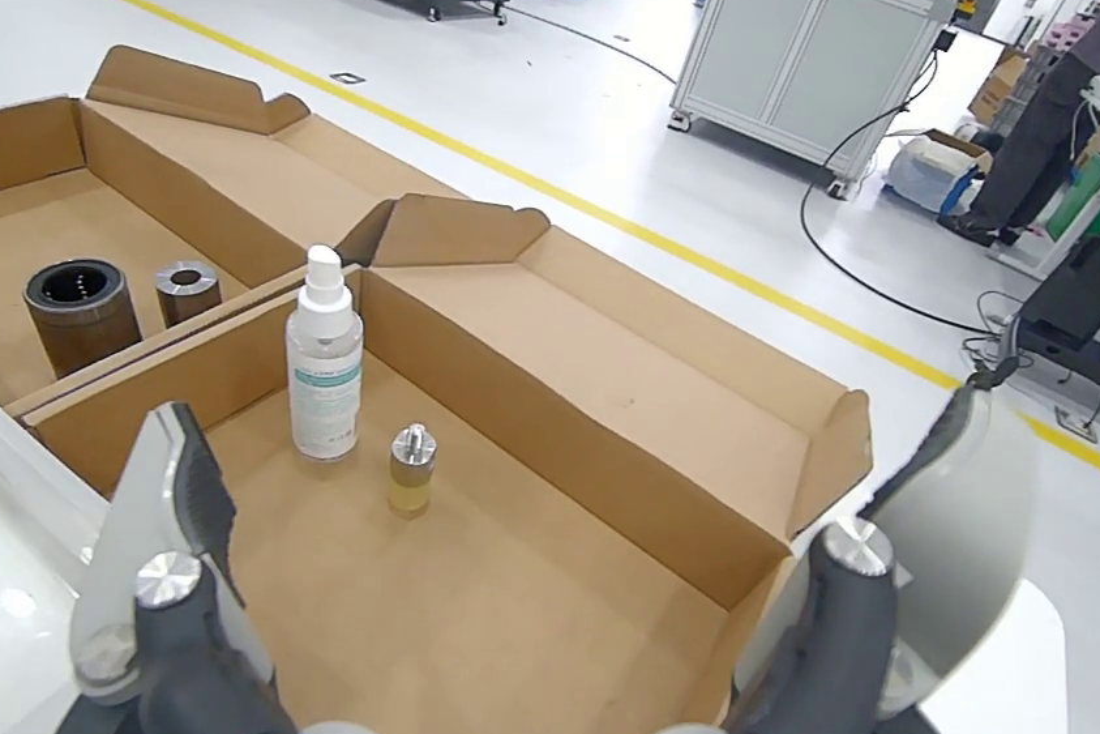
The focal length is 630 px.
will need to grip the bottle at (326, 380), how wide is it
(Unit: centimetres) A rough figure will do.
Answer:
4 centimetres.
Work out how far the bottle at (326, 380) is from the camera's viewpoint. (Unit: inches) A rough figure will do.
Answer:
14 inches.
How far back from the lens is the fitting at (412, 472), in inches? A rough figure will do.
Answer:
14 inches.
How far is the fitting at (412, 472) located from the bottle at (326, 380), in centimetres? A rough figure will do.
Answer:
7 centimetres.
